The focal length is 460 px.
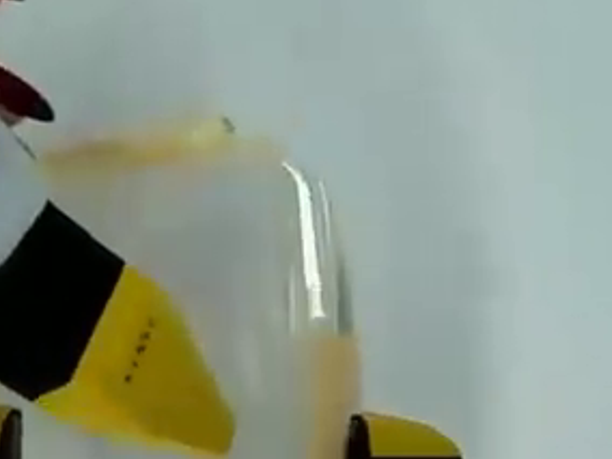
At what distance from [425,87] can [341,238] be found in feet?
0.265

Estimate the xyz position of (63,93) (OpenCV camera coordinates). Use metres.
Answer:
(-0.139, -0.080, 0.229)

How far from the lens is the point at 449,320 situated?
6.85 inches

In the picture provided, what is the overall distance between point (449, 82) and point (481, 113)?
0.068 ft

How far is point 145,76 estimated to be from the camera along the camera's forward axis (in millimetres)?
223

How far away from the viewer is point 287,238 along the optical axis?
19.1 cm

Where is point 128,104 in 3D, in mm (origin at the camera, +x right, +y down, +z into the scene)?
(-92, -66, 220)

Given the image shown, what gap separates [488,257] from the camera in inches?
7.00

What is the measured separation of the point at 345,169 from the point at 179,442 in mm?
139

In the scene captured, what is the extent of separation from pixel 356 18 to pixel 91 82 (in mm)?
152

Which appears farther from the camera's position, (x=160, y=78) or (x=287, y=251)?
(x=160, y=78)

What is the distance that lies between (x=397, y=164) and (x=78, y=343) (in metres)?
0.156

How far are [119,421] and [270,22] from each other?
207 millimetres

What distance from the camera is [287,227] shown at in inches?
7.57

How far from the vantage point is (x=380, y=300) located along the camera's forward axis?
18.0 cm

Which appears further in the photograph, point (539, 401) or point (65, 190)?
point (65, 190)

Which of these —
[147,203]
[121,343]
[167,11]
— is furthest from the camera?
[167,11]

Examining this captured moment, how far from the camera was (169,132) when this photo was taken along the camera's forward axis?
21.1cm

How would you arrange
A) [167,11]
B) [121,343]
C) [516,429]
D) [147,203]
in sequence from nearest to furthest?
[121,343] → [516,429] → [147,203] → [167,11]

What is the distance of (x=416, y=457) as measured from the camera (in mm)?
87

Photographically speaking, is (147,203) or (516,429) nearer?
(516,429)

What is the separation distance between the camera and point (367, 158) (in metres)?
0.195

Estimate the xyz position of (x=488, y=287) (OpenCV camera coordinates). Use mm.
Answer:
(76, 24, 175)
